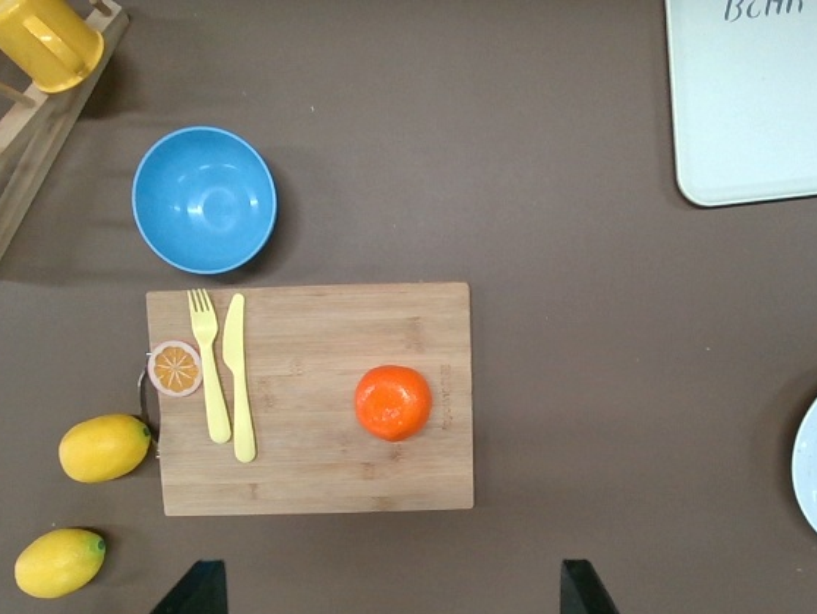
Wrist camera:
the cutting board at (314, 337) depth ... 58 cm
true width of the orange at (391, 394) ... 7 cm
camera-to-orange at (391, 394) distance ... 52 cm
